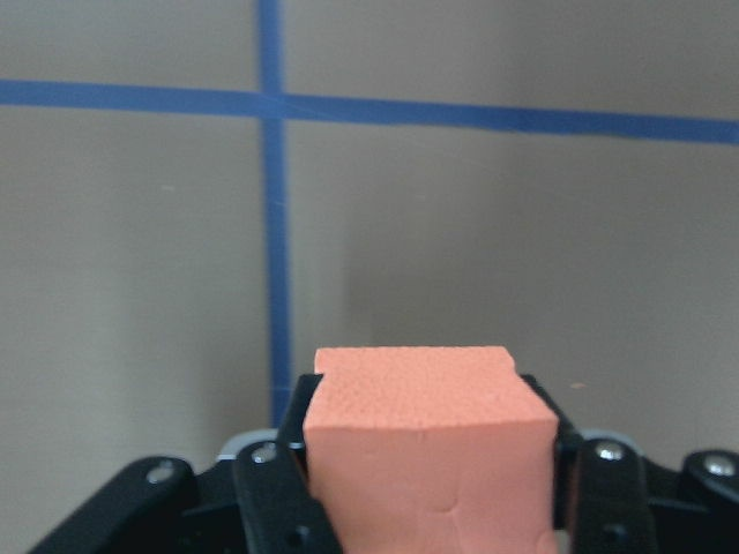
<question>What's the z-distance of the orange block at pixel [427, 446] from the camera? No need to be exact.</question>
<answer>12 cm.</answer>
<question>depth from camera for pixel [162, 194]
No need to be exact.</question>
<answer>22 cm.</answer>
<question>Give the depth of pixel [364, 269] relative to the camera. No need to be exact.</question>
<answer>23 cm.</answer>
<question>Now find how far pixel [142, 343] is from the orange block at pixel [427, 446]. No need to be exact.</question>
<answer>16 cm.</answer>
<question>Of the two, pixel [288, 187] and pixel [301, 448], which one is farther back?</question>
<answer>Pixel [288, 187].</answer>
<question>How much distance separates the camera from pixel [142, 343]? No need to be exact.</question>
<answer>23 cm.</answer>
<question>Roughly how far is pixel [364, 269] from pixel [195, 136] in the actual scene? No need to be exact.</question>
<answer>9 cm.</answer>
